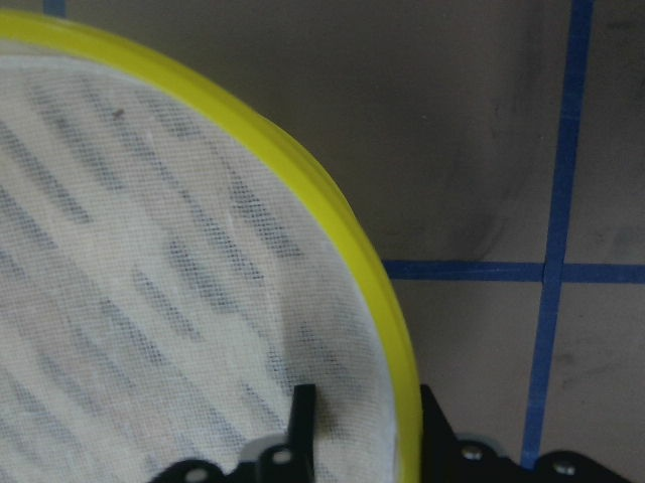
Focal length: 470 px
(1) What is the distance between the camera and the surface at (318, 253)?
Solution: That's 14.3 cm.
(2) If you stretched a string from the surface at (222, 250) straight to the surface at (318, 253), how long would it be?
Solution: Close to 3.1 cm.
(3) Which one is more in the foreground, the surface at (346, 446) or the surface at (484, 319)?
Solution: The surface at (346, 446) is the nearer one.
